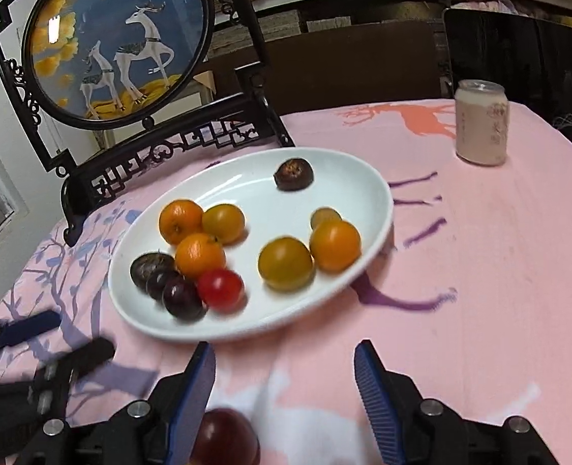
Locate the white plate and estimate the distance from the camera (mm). (x=251, y=191), 350 mm
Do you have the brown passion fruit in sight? Yes
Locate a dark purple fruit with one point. (x=226, y=440)
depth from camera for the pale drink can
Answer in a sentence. From where the picture was taken, the pale drink can is about 271 mm away.
